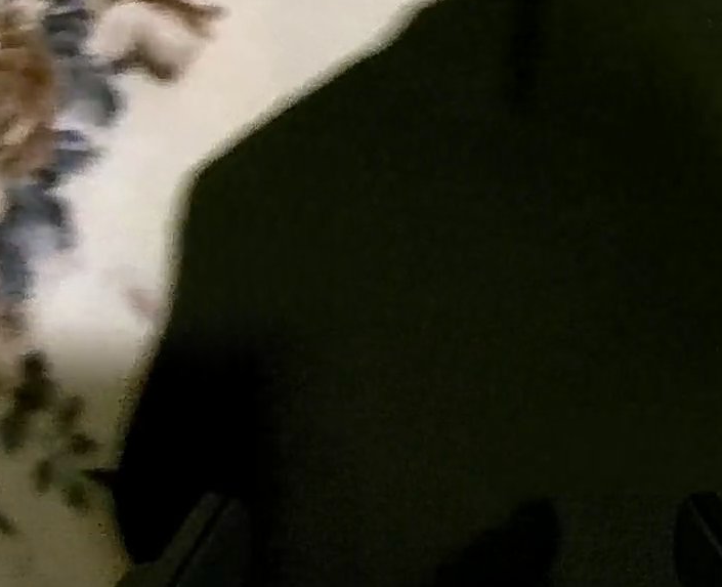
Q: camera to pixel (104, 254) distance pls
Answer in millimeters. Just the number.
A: 181
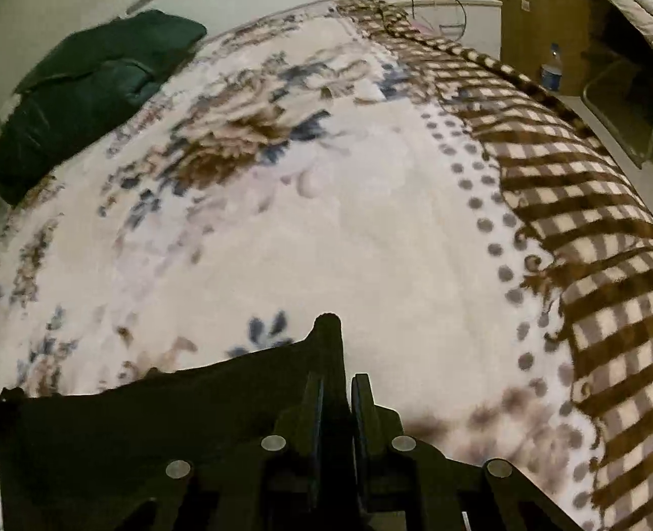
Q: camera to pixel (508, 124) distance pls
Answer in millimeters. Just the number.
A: 253
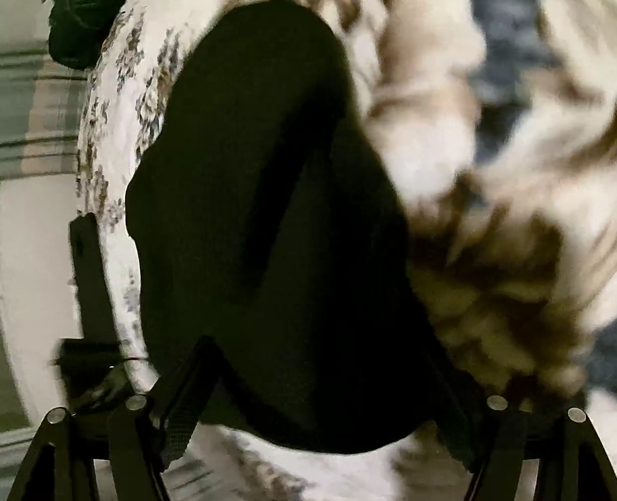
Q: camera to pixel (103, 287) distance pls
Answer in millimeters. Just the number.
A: 717
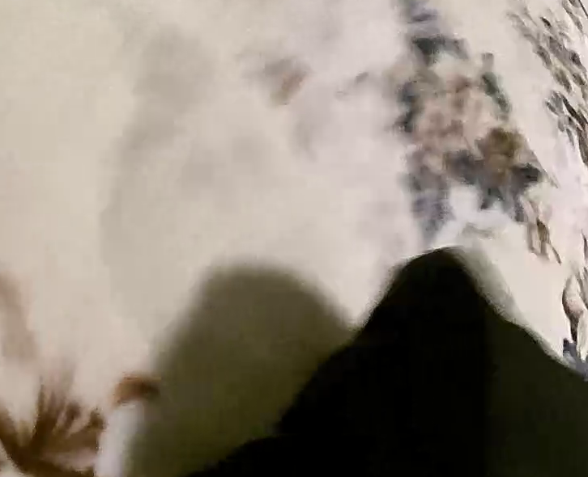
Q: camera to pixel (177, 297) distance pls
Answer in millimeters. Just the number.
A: 132
